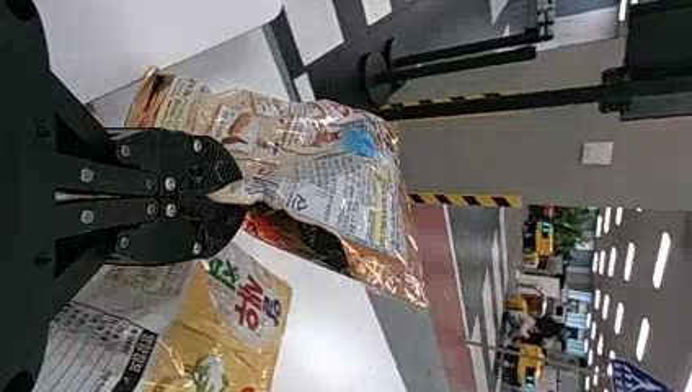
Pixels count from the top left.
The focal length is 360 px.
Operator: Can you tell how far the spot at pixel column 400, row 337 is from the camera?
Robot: Roughly 2760 millimetres.
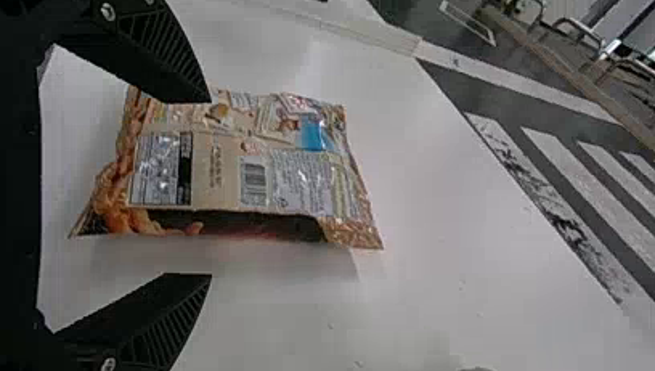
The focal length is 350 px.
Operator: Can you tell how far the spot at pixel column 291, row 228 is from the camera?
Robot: Roughly 278 millimetres.
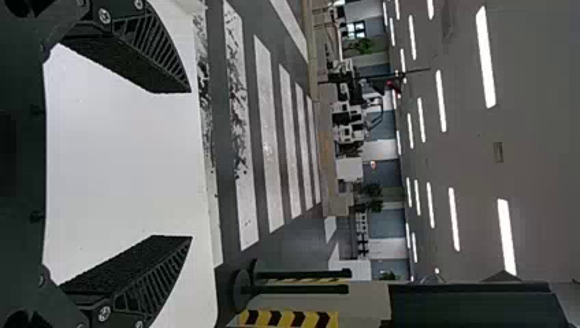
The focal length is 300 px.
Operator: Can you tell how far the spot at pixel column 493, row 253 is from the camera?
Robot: Roughly 4096 millimetres.
